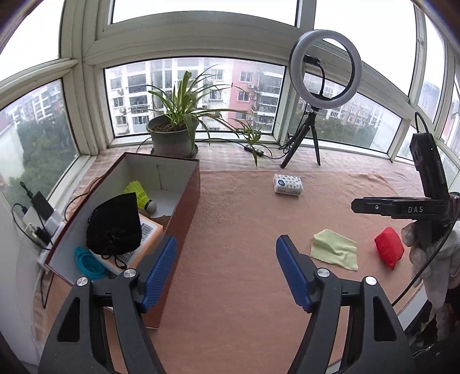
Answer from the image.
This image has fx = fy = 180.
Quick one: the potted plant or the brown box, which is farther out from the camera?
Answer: Probably the potted plant.
